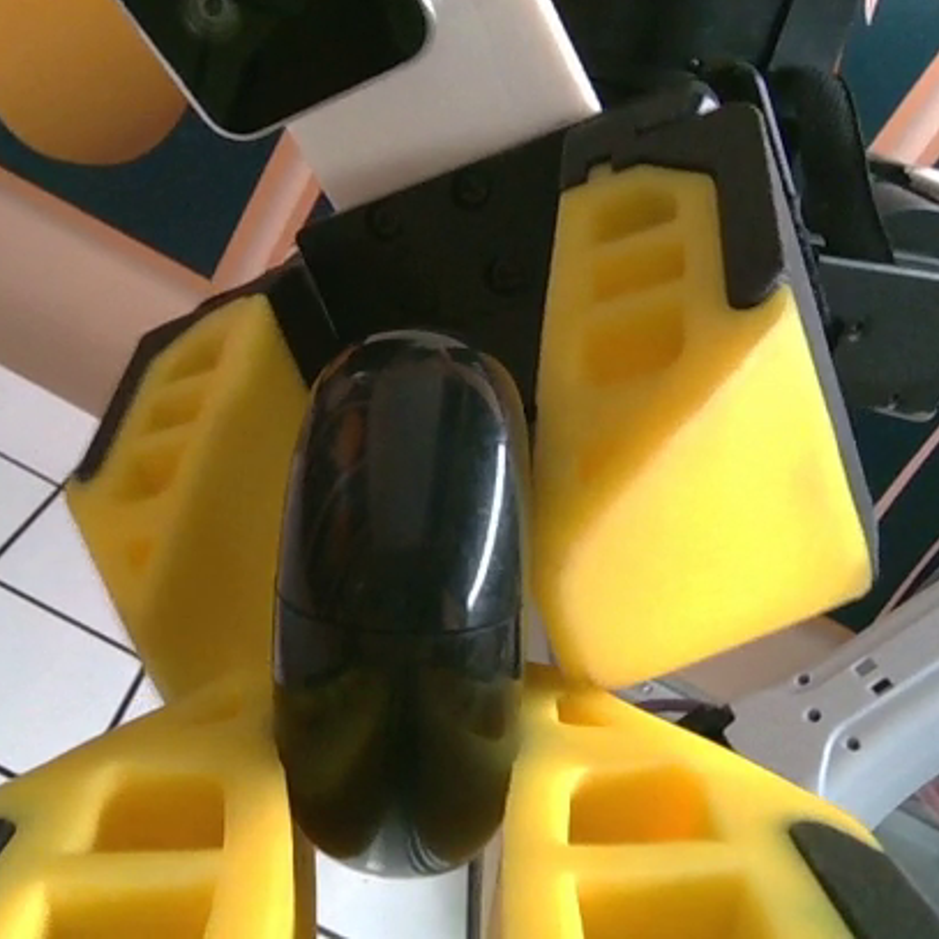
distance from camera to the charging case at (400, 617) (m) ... 0.064
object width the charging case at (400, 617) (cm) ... 1.8
